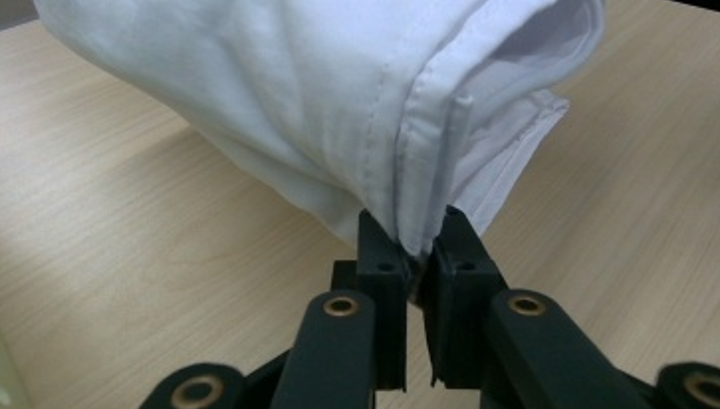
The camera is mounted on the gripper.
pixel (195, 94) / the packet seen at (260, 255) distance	packet not found
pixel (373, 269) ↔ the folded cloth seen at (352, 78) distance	1.4 in
